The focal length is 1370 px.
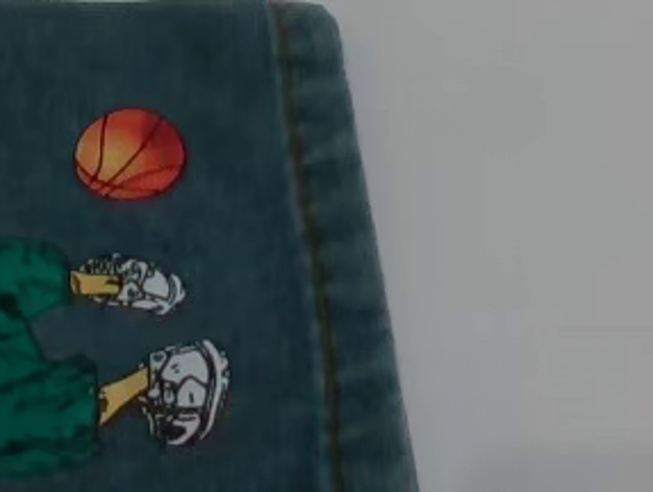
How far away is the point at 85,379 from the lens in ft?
0.953

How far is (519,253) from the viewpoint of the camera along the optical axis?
32.0cm

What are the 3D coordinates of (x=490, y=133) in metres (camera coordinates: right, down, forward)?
(0.040, -0.028, 0.340)

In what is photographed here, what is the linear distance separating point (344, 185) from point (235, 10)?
2.41 inches

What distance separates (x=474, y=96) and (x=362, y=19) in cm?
3.8

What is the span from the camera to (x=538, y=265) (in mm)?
319

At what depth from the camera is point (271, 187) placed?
12.60 inches

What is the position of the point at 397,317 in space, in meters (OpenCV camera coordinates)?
(0.016, 0.016, 0.307)

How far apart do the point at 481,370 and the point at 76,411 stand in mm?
87

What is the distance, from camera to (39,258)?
307 millimetres

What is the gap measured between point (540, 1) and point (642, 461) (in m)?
0.132

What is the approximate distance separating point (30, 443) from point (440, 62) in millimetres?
143

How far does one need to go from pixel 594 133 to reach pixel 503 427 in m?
0.085

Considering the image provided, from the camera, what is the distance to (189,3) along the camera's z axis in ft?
1.155

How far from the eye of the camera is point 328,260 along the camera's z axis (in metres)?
0.310

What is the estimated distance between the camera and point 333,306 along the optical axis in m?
0.303

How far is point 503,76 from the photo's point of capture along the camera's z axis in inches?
13.79

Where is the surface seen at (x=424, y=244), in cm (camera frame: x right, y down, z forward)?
(2.3, 0.0, 31.9)
